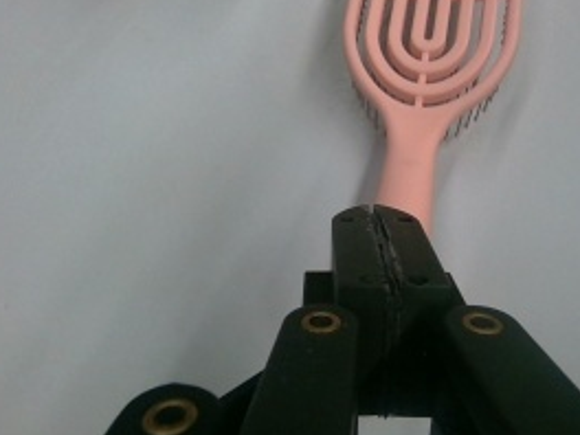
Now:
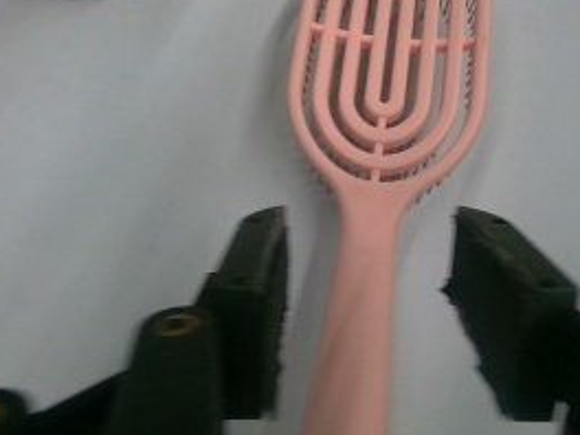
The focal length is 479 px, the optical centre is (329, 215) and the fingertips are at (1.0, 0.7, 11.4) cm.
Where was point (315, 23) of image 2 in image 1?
out of view
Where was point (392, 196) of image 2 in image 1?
[433, 118]
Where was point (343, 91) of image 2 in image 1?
[392, 30]
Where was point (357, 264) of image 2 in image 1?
[400, 173]
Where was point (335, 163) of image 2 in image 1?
[383, 91]
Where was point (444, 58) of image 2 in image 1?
[482, 5]
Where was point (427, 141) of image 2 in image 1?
[465, 70]
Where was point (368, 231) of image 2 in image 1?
[411, 147]
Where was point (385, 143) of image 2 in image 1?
[428, 74]
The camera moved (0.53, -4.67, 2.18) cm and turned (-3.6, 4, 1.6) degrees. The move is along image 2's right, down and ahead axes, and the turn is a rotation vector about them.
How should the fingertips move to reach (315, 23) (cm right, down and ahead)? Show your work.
Match in image 1: out of view, so can't triangulate
Depth by eye ≈ 18.8 cm
Right of the camera = (x − centre x) × depth / focal length = (315 − 329) × 18.8 / 479 = -0.5 cm
Down from the camera = (y − centre y) × depth / focal length = (23 − 215) × 18.8 / 479 = -7.5 cm
From the fingertips = (right, down, depth) − fingertips = (-0.5, -7.5, 18.8) − (1.0, 0.7, 11.4) = (-1.5, -8.2, 7.4) cm
Would closing now pinch that exact spot? no
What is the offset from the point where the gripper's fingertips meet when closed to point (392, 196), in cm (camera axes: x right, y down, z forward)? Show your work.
Match in image 1: (433, 118)
Lens distortion: small
Corrected for the turn = (433, 118) rotated by (3.6, -4, -1.6) degrees = (397, 85)
Disparity in y = 85 − 196 = -111 px
Pixels from centre = 85 − 215 = -130 px
Depth = (focal length × move down − pixels from centre × move ahead) / disparity = (479 × (-4.67) − (-130) × 2.18) / (-111) = (-2236.93 − (-283.4)) / (-111) = -1953.53 / (-111) = 17.6 cm
Right of the camera = (x − centre x) × depth / focal length = (392 − 329) × 17.6 / 479 = 2.3 cm
Down from the camera = (y − centre y) × depth / focal length = (196 − 215) × 17.6 / 479 = -0.7 cm
From the fingertips = (right, down, depth) − fingertips = (2.3, -0.7, 17.6) − (1.0, 0.7, 11.4) = (1.3, -1.4, 6.2) cm
Would closing now pinch that exact spot? no
